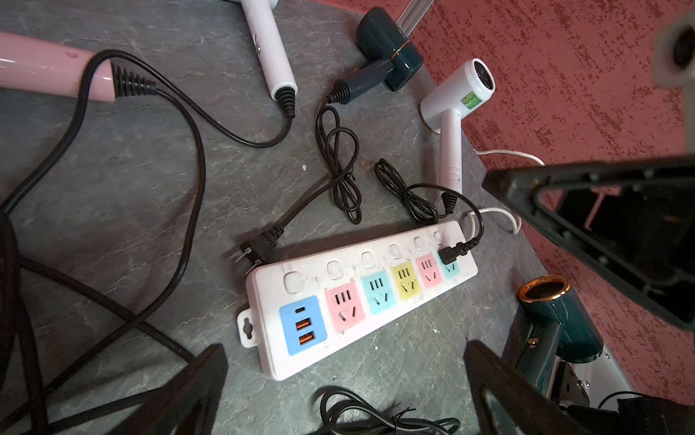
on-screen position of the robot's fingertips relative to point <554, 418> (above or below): above
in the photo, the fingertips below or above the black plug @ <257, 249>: below
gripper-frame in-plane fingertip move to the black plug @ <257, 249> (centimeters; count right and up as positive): [-7.7, -3.4]
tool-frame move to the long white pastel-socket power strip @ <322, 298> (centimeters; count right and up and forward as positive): [-1.9, -6.6, 9.5]
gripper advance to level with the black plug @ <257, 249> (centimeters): 11.7
